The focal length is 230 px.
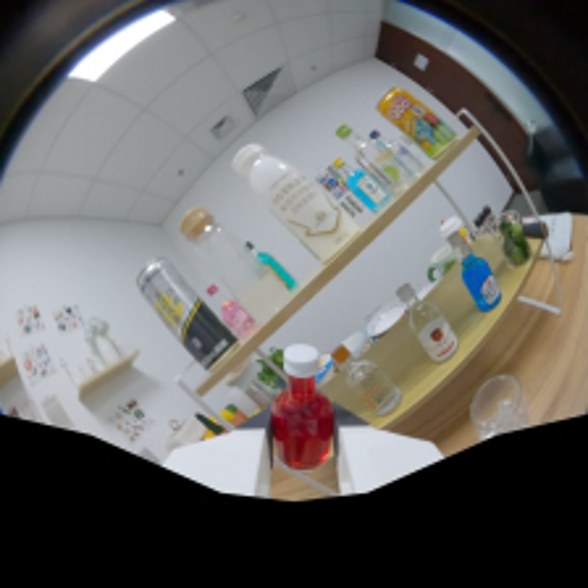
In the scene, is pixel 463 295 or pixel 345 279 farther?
pixel 345 279

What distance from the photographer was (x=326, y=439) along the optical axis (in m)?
0.10

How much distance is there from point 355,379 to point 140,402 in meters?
1.03

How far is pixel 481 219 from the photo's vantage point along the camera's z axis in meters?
0.53

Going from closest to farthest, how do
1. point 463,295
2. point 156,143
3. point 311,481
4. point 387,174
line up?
point 387,174, point 311,481, point 463,295, point 156,143

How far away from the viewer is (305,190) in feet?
0.64

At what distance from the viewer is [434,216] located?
1778 mm

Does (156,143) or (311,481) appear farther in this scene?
(156,143)

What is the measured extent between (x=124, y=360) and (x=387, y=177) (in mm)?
1051

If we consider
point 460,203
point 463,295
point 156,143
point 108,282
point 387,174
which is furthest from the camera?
point 460,203

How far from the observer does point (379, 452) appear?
66 millimetres

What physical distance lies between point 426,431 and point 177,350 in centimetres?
133.6

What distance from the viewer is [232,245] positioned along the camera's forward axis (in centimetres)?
22.3

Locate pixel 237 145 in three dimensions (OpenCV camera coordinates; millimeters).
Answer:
(-575, -1526, 1915)

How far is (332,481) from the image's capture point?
34.0 cm

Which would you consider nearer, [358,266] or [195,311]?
[195,311]

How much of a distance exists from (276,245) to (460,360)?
192.8 cm

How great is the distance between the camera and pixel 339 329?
204.9 centimetres

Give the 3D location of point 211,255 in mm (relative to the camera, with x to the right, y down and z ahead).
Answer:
(-85, -41, 222)

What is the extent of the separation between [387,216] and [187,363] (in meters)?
1.37

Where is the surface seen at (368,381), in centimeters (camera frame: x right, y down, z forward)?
(7.6, 8.8, 21.5)

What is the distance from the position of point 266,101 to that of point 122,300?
214.9 centimetres

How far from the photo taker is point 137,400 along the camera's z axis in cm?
77.6
